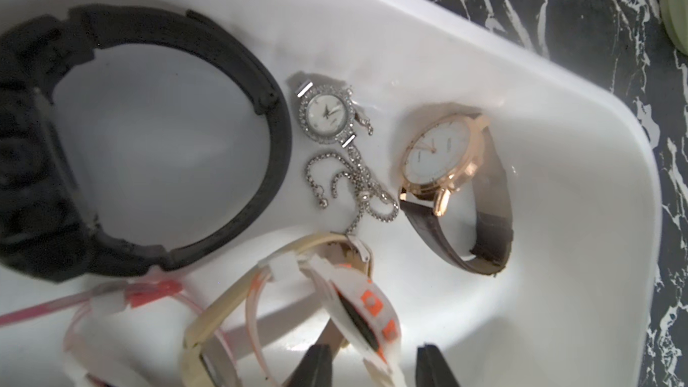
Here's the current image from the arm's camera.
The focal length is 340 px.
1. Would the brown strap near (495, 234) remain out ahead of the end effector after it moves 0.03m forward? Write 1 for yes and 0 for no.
1
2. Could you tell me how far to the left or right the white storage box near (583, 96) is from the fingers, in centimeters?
7.2cm to the right
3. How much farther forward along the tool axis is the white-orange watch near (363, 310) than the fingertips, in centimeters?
1.7cm
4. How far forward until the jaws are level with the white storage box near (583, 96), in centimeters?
5.4cm
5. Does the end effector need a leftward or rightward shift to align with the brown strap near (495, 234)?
right
